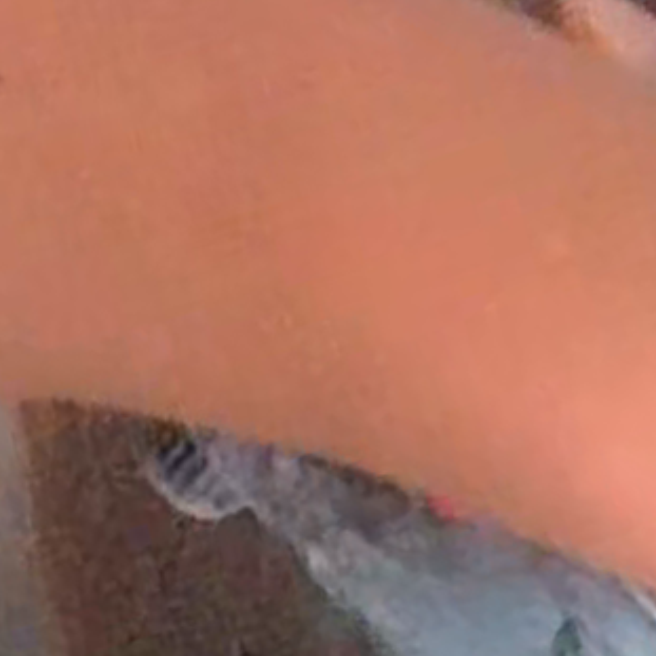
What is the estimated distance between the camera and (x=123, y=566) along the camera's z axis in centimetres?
46.8

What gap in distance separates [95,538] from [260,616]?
0.172 ft

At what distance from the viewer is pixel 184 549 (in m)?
0.465

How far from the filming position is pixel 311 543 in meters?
0.294

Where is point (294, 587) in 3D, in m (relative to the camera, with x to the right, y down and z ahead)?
(-0.009, 0.074, 0.463)

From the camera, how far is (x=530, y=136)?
0.553 ft

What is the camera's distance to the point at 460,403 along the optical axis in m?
0.160

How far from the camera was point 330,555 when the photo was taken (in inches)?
11.52

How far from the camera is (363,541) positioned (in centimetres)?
29.0

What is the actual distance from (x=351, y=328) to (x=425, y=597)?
133mm

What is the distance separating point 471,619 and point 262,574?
0.184 meters

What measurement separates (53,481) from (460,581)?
0.686ft

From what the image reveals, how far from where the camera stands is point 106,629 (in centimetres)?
46.9

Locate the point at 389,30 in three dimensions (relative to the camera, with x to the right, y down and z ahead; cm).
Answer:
(0.7, -3.2, 17.3)

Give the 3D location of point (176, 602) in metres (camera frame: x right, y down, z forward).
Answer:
(-0.043, 0.078, 0.466)

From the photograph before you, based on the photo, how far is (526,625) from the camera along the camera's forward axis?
0.282 m

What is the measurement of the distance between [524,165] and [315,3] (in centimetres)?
3.0
